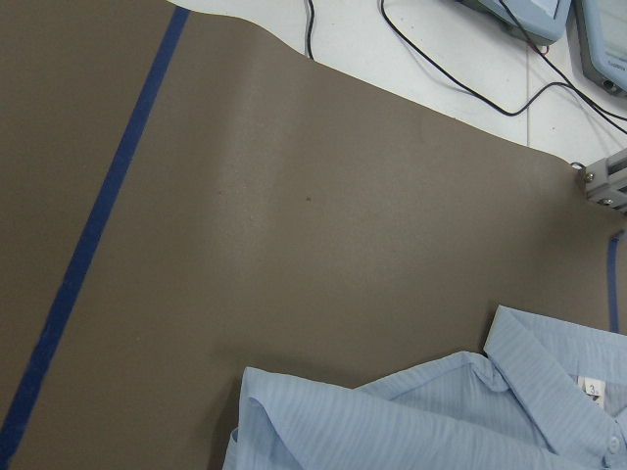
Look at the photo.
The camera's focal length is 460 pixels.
Query: Point (382, 80) closer than point (481, 183)?
(A) No
(B) Yes
Result: (A) No
Query: what is distance of point (309, 38) to the camera
(A) 33 centimetres
(B) 50 centimetres
Result: (B) 50 centimetres
Query: Depth of point (113, 80) from the viewer?
(A) 29 centimetres
(B) 16 centimetres
Result: (A) 29 centimetres
Query: Which one is less deep in the scene, point (346, 394) or point (394, 236)?
(A) point (346, 394)
(B) point (394, 236)
Result: (A) point (346, 394)
Query: What's the z-distance of point (8, 34) from the camera?
(A) 125 centimetres
(B) 59 centimetres
(C) 265 centimetres
(D) 28 centimetres
Result: (D) 28 centimetres
